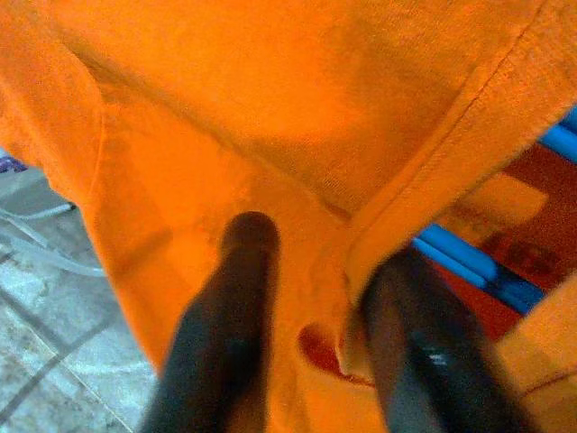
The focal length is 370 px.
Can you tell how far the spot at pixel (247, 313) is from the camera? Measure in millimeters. 60 mm
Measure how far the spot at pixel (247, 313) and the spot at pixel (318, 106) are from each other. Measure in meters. 0.05 m
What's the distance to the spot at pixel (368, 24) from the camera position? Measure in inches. 3 in
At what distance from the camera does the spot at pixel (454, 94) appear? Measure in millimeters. 65 mm
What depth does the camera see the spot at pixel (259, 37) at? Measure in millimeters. 81 mm
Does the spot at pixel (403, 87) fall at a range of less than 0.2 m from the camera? Yes
